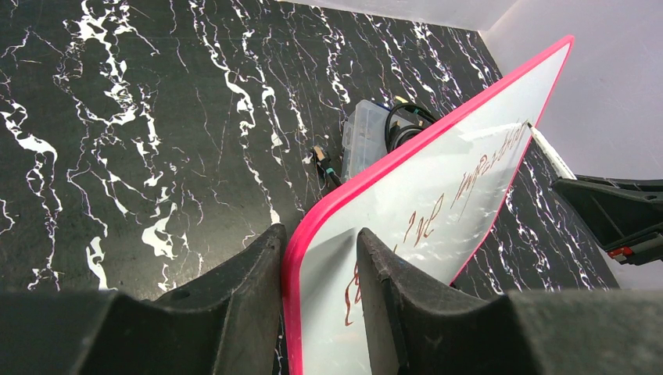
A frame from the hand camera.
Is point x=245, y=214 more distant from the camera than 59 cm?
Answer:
No.
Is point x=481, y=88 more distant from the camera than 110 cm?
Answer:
No.
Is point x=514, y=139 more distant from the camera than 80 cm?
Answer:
No.
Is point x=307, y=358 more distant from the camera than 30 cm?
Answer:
No.
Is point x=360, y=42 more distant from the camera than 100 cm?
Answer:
No.
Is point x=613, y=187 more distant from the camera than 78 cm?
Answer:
No.
